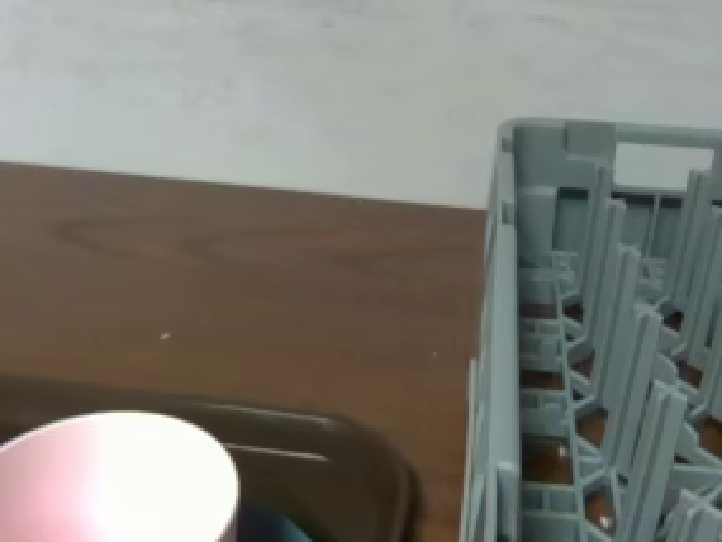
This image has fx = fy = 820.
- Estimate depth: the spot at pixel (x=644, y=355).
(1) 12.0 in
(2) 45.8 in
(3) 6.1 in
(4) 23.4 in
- 1
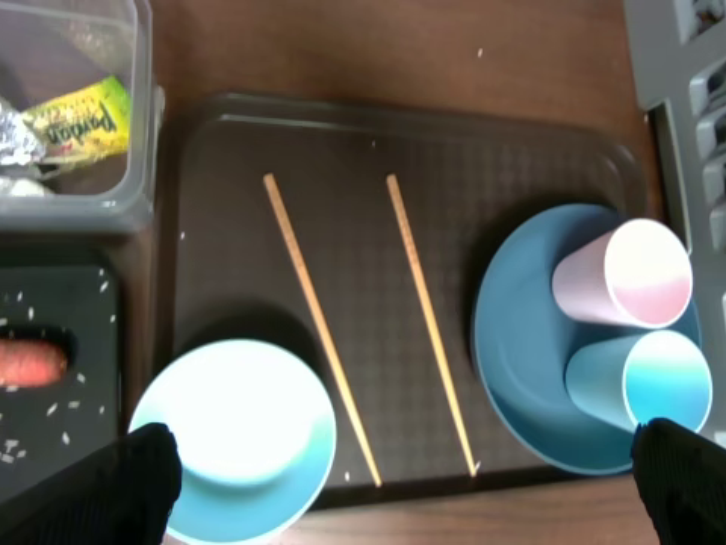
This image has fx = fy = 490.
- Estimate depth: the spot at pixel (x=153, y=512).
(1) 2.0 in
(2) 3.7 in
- 2
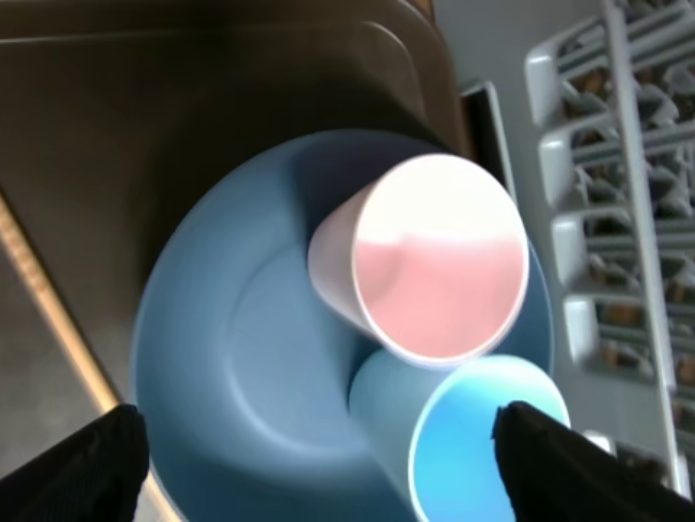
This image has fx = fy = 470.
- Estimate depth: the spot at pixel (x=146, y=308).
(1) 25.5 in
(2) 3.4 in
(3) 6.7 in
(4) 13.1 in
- 3
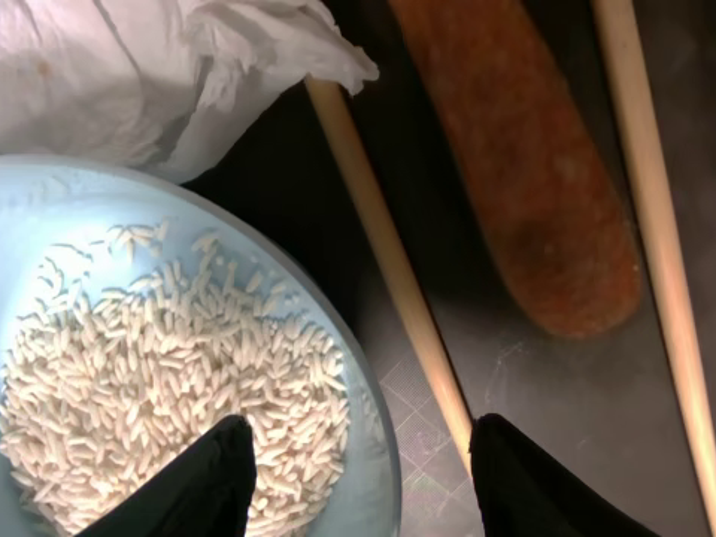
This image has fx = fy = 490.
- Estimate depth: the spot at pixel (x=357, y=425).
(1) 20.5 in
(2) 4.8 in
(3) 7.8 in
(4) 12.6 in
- 2
